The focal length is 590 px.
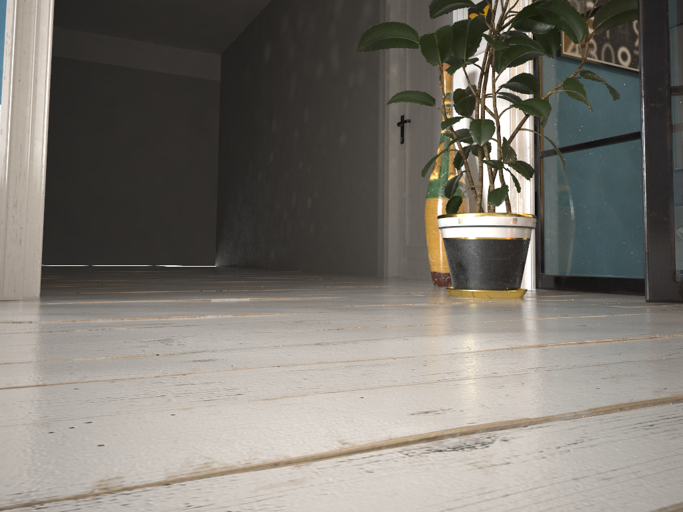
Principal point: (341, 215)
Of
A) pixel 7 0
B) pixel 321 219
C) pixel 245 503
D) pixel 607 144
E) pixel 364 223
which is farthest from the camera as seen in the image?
pixel 321 219

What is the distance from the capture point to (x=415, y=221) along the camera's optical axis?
411 cm

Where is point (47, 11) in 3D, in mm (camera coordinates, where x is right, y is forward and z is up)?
(-949, 1906, 659)

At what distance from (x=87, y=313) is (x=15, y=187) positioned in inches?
28.2

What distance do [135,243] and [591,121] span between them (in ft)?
21.2

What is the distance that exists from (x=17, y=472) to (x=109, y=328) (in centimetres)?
76

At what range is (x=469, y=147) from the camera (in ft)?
7.55

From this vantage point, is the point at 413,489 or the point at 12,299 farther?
the point at 12,299

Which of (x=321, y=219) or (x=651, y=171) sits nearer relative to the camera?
(x=651, y=171)

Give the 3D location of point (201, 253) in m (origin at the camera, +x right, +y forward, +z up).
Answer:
(-1.93, 8.12, -0.51)

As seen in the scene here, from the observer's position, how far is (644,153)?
182 cm

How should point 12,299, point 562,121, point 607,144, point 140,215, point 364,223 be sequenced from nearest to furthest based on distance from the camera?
point 12,299
point 607,144
point 562,121
point 364,223
point 140,215

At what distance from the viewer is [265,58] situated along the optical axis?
6.67m

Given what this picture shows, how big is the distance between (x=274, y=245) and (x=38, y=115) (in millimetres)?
4348

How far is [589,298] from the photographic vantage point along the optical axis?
7.05ft

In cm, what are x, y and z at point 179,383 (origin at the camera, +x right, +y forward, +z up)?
(-17, 62, -18)

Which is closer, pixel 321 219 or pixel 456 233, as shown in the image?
pixel 456 233

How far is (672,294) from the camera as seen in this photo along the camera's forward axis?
177 centimetres

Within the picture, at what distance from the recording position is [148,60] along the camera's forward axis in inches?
313

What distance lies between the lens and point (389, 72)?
4348 mm

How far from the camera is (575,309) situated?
5.29 ft

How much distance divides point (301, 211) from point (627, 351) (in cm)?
478

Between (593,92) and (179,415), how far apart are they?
2502mm
